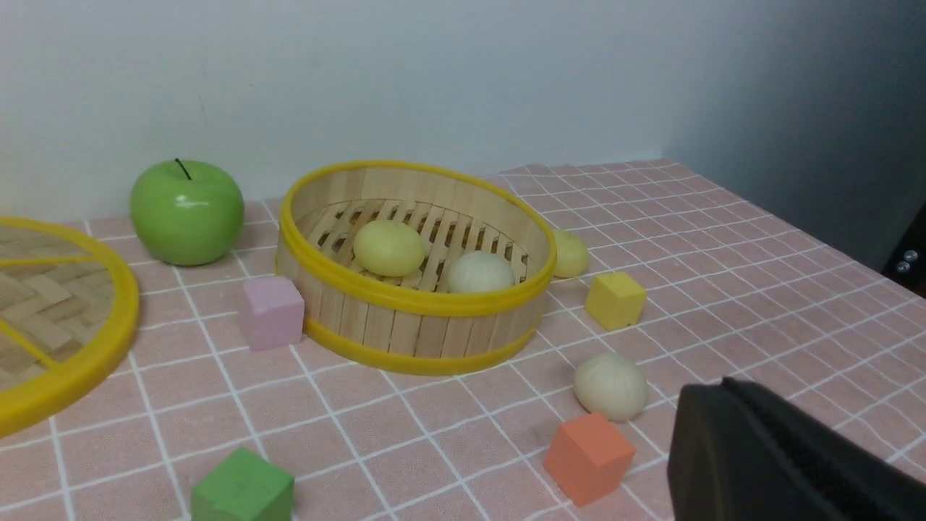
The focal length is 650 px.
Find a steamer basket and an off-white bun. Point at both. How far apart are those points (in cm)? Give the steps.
Steamer basket: at (405, 328), depth ≈ 43.6 cm
Off-white bun: at (611, 385), depth ≈ 44.5 cm
Offset across the image ≈ 14.5 cm
Depth offset = 44.5 - 43.6 = 0.9 cm
Straight-line distance = √(offset across the image² + depth offset²) = √(14.5² + 0.9²) = 14.5 cm
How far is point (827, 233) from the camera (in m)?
1.483
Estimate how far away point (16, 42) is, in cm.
42.7
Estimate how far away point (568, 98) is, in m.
0.763
